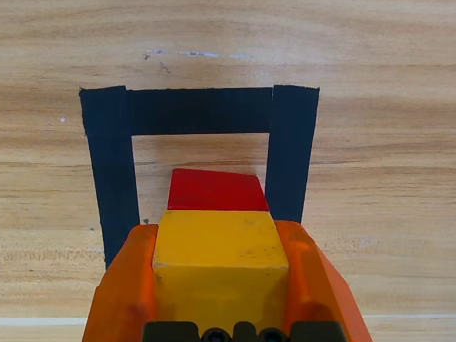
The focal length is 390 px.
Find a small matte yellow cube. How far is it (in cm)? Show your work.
Location: (221, 265)
Endpoints: (154, 271), (287, 273)
Size in pixels = √((287 - 154)² + (273 - 271)²) = 133 px
Physical size ≈ 3.9 cm
Depth = focal length × physical size / size in pixels = 390 × 3.9 / 133 = 11.4 cm
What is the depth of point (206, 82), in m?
0.165
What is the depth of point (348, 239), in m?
0.204
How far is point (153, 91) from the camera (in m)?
0.167
